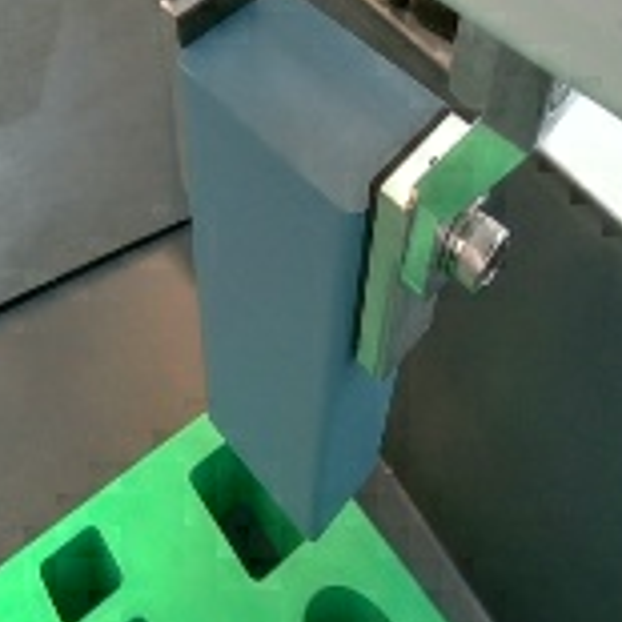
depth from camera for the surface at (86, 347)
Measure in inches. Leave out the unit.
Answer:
14.9
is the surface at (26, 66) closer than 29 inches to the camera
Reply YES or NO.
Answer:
YES
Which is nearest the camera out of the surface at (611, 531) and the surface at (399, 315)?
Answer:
surface at (399, 315)
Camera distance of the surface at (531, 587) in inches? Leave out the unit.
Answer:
11.6
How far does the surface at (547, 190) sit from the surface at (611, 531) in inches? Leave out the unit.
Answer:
4.4
